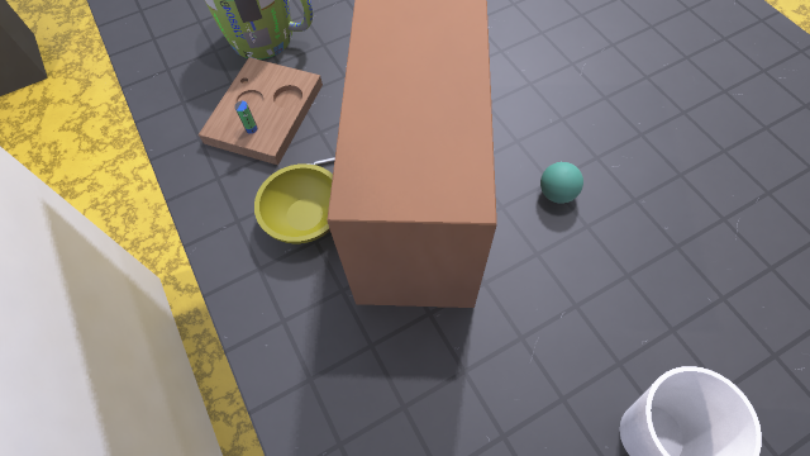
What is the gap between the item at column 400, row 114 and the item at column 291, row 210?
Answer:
~16 millimeters
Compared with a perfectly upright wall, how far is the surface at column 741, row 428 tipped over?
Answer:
~8 degrees
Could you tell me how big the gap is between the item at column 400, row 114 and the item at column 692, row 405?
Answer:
~136 millimeters
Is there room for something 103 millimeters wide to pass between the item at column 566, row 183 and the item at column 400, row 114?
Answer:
no
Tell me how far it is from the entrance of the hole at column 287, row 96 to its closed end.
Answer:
~8 millimeters
